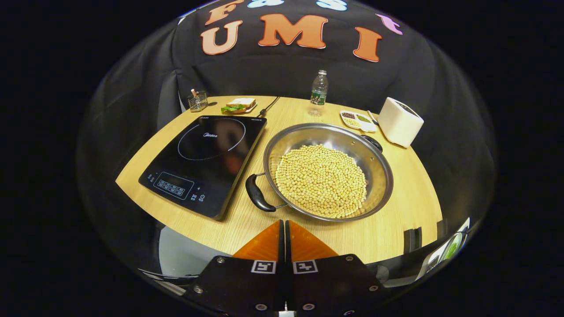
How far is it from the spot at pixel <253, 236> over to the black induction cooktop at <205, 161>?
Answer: 0.202 meters
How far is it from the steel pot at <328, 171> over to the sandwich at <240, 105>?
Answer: 0.437 meters
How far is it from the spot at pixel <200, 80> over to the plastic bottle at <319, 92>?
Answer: 0.841 meters
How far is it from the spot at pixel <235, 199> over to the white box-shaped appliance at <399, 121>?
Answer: 0.585 meters
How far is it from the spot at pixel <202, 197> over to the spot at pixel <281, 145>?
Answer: 0.207 meters
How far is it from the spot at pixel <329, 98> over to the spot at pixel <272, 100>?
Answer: 0.327 meters
